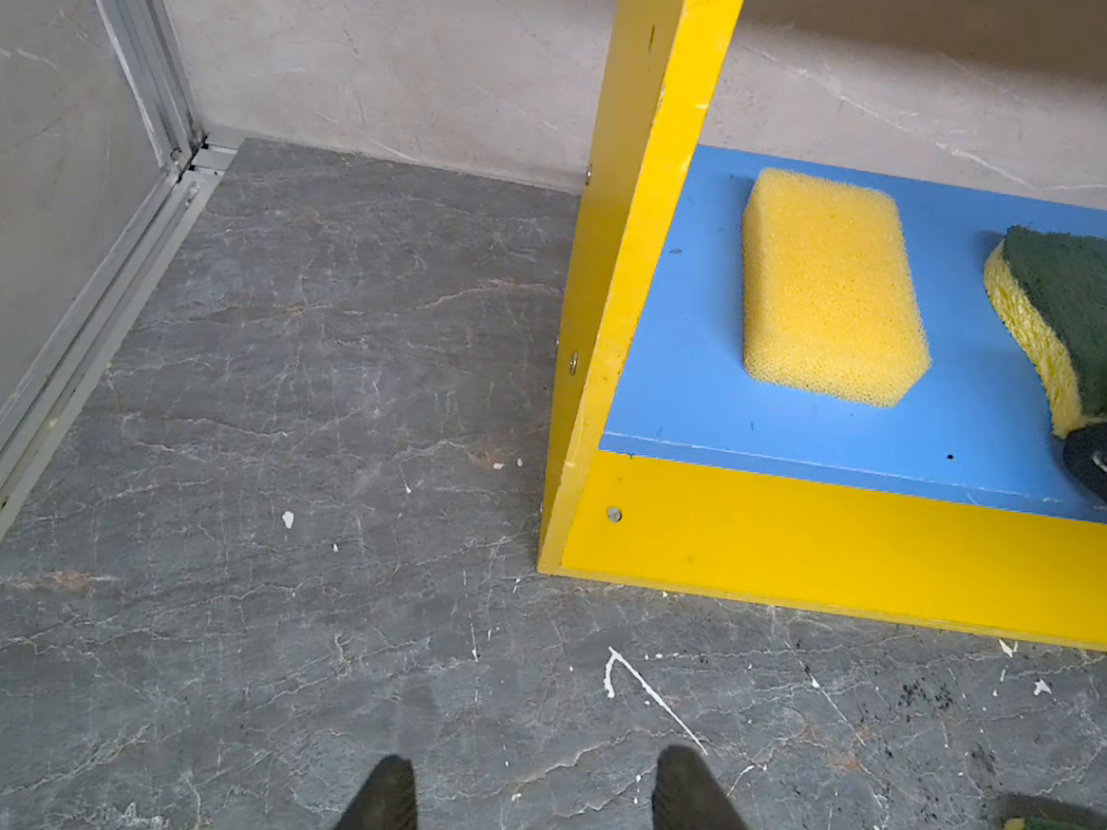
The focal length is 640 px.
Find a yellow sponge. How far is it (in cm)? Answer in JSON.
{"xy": [833, 339], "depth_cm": 26.6}
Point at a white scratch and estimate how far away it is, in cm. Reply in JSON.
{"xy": [617, 656], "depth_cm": 35.6}
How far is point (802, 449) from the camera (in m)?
0.266
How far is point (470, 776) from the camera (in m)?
0.319
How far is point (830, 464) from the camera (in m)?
0.264
